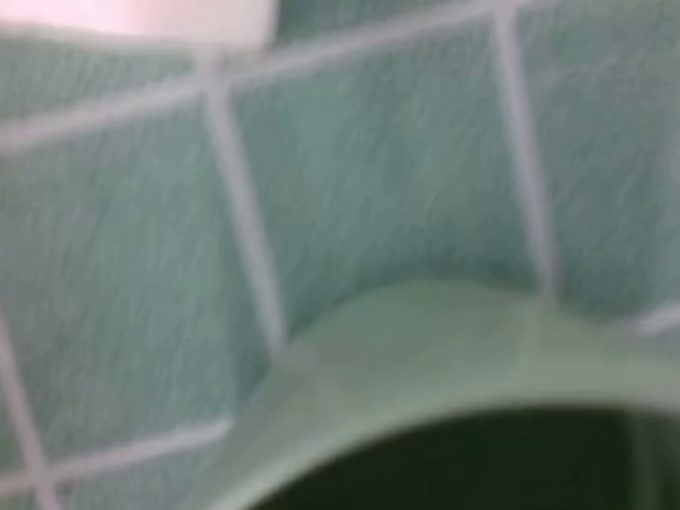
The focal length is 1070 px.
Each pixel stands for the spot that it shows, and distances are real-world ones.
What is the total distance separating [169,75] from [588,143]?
57 mm

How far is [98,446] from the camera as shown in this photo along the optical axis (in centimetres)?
15.4

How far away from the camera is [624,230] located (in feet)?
0.491

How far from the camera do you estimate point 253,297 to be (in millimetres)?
150

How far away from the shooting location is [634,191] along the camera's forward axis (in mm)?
149

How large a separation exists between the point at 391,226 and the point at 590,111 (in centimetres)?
3.0

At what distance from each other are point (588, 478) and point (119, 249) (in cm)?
7.3

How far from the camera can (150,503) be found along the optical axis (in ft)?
0.511

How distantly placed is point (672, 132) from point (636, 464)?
0.149ft

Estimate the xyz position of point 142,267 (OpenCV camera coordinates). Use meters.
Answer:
(-0.027, 0.002, 0.149)

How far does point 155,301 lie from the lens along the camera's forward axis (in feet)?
0.491

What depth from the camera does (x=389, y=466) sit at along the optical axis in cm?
15.1

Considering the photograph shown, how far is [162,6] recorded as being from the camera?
117 millimetres

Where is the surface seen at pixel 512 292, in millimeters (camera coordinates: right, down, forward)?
(23, 5, 147)

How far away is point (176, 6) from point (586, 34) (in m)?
0.057

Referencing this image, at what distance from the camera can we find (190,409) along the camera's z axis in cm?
15.3

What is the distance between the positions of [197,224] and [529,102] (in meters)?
0.048

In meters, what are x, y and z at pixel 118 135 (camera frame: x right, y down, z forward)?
(-0.030, -0.016, 0.145)
